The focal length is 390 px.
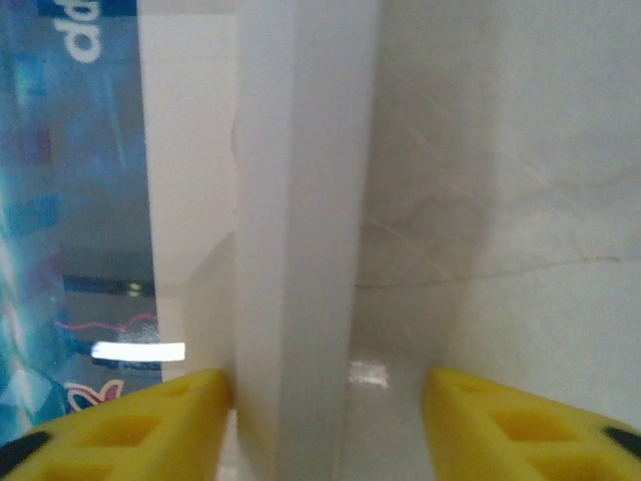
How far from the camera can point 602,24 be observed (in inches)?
2.72

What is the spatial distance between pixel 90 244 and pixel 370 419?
0.269 ft

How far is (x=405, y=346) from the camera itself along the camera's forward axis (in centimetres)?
9.2

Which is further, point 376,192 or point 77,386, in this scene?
point 77,386

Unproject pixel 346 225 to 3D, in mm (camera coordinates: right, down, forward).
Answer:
(6, -3, 77)

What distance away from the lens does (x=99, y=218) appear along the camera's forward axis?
9.3 cm

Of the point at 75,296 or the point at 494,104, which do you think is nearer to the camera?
the point at 494,104

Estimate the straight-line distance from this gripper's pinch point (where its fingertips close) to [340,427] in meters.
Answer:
0.010

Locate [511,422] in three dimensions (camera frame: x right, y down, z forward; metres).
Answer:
(0.036, 0.033, 0.071)

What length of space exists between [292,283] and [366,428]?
4.9cm

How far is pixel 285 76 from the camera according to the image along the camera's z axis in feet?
0.220

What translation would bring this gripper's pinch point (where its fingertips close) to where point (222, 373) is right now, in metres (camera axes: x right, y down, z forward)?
(-0.024, -0.004, 0.000)

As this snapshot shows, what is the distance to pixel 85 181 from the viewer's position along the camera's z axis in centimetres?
9.1

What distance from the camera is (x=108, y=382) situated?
0.338 ft

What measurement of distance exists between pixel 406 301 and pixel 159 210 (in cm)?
6.0

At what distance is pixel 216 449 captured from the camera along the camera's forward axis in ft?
0.287

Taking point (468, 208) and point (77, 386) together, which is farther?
point (77, 386)

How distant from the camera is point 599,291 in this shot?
0.268 feet

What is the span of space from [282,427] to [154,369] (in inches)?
1.49

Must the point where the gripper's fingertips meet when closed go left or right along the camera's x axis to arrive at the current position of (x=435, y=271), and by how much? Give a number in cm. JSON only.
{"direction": "right", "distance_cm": 2.5}

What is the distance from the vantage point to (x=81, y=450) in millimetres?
60

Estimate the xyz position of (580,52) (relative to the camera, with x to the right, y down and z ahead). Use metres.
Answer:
(0.048, -0.034, 0.071)

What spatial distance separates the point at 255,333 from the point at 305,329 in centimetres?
1.1
